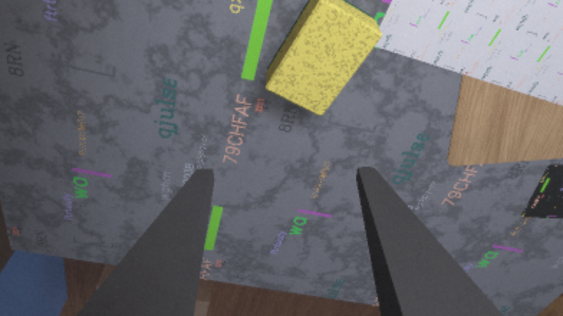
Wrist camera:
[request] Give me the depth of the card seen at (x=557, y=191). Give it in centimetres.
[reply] 48.7 centimetres
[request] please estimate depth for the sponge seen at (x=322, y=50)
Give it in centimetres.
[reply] 33.4 centimetres
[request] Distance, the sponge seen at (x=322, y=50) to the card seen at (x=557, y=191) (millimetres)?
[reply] 354 millimetres
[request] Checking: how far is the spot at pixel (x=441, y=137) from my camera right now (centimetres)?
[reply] 43.8 centimetres
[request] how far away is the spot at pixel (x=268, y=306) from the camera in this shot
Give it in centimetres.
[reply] 193.2 centimetres
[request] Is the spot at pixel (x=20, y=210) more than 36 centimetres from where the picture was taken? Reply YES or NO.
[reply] YES
